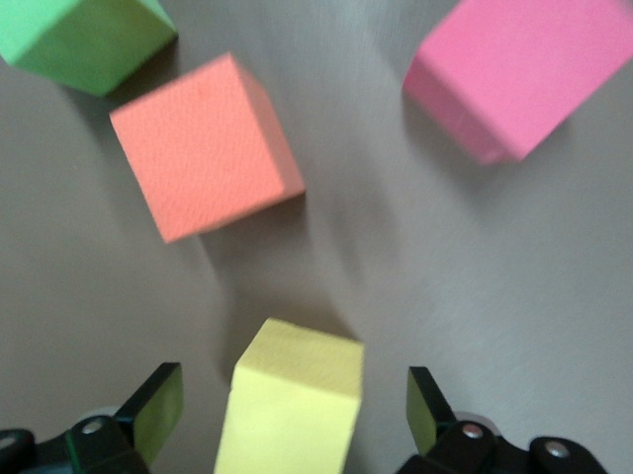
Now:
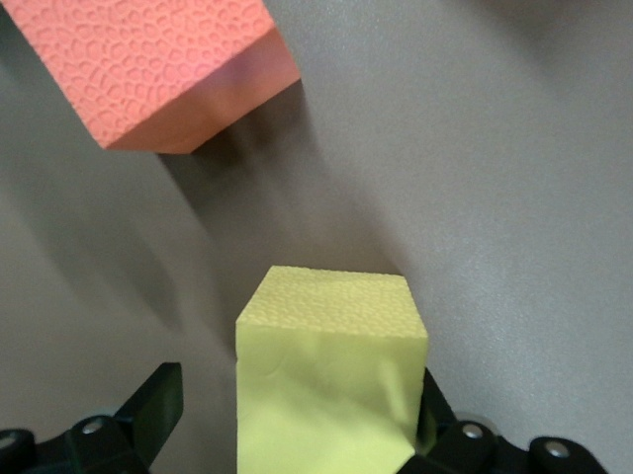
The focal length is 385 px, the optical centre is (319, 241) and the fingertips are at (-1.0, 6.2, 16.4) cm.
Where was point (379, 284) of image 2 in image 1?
[340, 350]
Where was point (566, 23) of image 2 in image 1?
[497, 184]
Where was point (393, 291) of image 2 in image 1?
[348, 359]
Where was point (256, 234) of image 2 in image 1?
[258, 291]
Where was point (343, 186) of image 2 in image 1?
[325, 269]
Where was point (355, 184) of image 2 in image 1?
[334, 269]
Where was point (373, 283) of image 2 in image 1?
[336, 348]
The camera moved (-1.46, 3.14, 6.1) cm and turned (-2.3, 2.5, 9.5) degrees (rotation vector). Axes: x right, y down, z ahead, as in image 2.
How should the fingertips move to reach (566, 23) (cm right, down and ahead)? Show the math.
Match in image 1: (497, 184)
Lens distortion: small
Corrected for the turn = (497, 184) rotated by (2.3, -2.5, -9.5) degrees = (466, 142)
Shift in y = 142 - 23 = 119 px
Pixels from centre = 142 - 241 = -99 px
Depth = (focal length * move down - pixels from centre * move ahead) / shift = (385 * 3.14 - (-99) * 6.1) / 119 = (1208.9 - (-603.9)) / 119 = 1812.8 / 119 = 15.2 cm
Right of the camera ~ 9.9 cm
Down from the camera ~ -8.7 cm
Offset = (right, down, depth) - fingertips = (9.9, -8.7, 15.2) - (-1.0, 6.2, 16.4) = (10.9, -14.9, -1.2) cm
Between the fingers? no
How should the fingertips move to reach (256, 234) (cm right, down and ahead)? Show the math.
Match in image 1: (258, 291)
Lens distortion: small
Corrected for the turn = (258, 291) rotated by (2.3, -2.5, -9.5) degrees = (249, 287)
Shift in y = 287 - 234 = 53 px
Pixels from centre = 287 - 241 = 46 px
Depth = (focal length * move down - pixels from centre * move ahead) / shift = (385 * 3.14 - 46 * 6.1) / 53 = (1208.9 - 280.6) / 53 = 928.3 / 53 = 17.5 cm
Right of the camera = (x - centre x) * depth / focal length = (256 - 319) * 17.5 / 385 = -2.9 cm
Down from the camera = (y - centre y) * depth / focal length = (234 - 241) * 17.5 / 385 = -0.3 cm
Offset = (right, down, depth) - fingertips = (-2.9, -0.3, 17.5) - (-1.0, 6.2, 16.4) = (-1.9, -6.5, 1.1) cm
Between the fingers? no
